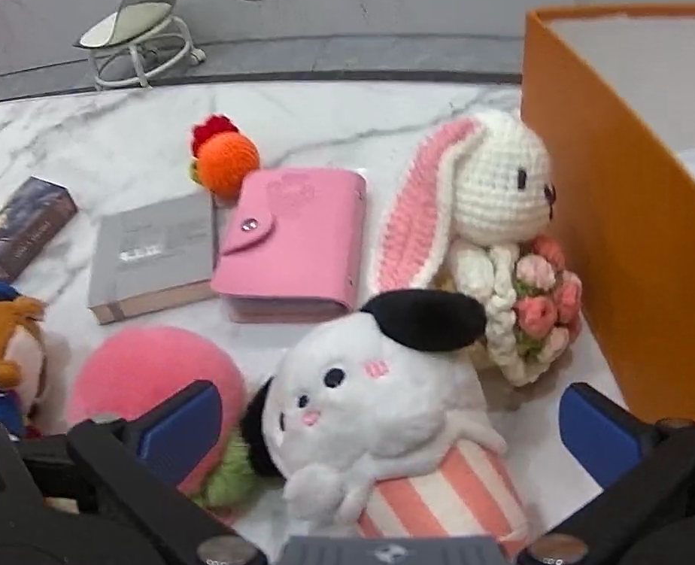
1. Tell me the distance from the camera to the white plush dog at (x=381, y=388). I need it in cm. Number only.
18.3
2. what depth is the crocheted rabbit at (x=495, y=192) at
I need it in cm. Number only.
21.1
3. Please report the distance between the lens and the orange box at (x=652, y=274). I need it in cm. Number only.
19.8
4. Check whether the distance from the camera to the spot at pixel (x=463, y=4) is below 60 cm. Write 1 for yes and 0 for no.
0
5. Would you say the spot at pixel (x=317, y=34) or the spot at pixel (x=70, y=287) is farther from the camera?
spot at pixel (x=317, y=34)
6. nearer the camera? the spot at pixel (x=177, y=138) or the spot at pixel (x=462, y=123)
spot at pixel (x=462, y=123)
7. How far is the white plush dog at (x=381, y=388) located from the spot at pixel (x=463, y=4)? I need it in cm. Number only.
136.1
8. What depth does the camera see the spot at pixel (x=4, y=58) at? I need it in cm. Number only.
173.7
